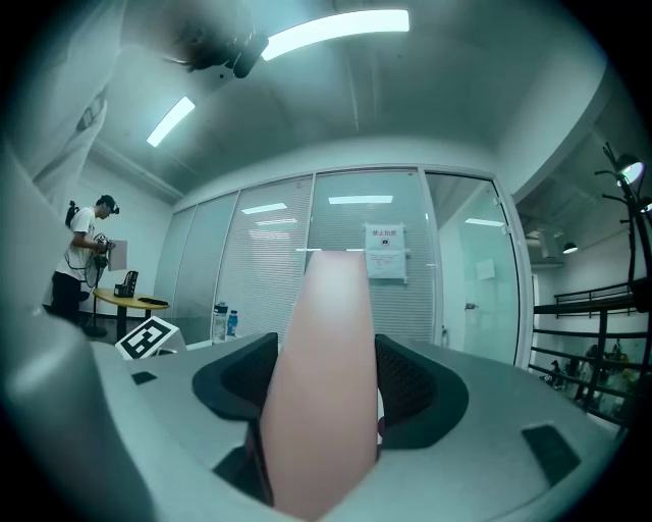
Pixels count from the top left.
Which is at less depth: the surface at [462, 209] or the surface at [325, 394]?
the surface at [325, 394]
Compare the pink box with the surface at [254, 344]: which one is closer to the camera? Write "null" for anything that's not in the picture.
the surface at [254, 344]
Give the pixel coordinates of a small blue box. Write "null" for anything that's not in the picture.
null
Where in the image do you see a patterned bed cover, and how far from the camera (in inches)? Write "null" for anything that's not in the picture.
null
